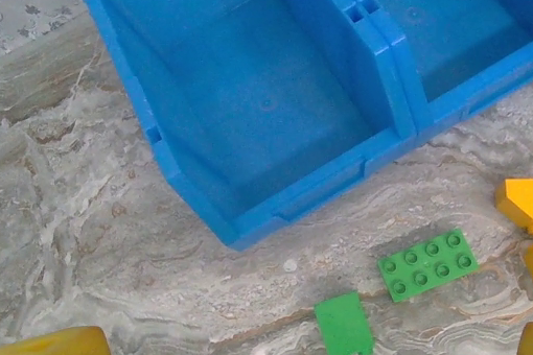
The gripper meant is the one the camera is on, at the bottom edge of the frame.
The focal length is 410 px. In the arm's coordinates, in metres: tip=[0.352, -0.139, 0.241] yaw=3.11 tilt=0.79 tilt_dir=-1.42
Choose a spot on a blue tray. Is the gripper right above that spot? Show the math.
Blue tray: pixel (284, 67)
Going straight down, the gripper lands at: (365, 336)
Gap right in the image ≈ -0.061 m
Gap up in the image ≈ 0.229 m
Image right, in the arm's axes = (cos(yaw), sin(yaw)) = (cos(3.11), sin(3.11)) = (-1.000, 0.032)
Image up, in the arm's axes = (-sin(yaw), cos(yaw)) = (-0.032, -1.000)
Move = gap right × image right + gap up × image up = -0.061 × (-1.000, 0.032) + 0.229 × (-0.032, -1.000) = (0.054, -0.231) m
Goal = tip + move = (0.352, -0.139) + (0.054, -0.231) = (0.406, -0.370) m
Distance to move = √(0.054² + (-0.231)²) = 0.237 m
Lined up (within 0.02 m)? 0.237 ≥ 0.02, so no
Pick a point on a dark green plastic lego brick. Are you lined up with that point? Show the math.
Dark green plastic lego brick: pixel (433, 263)
Going straight down, the gripper lands at: (365, 336)
Gap right in the image ≈ 0.050 m
Gap up in the image ≈ 0.048 m
Image right, in the arm's axes = (cos(yaw), sin(yaw)) = (cos(3.11), sin(3.11)) = (-1.000, 0.032)
Image up, in the arm's axes = (-sin(yaw), cos(yaw)) = (-0.032, -1.000)
Move = gap right × image right + gap up × image up = 0.050 × (-1.000, 0.032) + 0.048 × (-0.032, -1.000) = (-0.052, -0.046) m
Goal = tip + move = (0.352, -0.139) + (-0.052, -0.046) = (0.300, -0.185) m
Distance to move = √((-0.052)² + (-0.046)²) = 0.069 m
Lined up (within 0.02 m)? 0.069 ≥ 0.02, so no
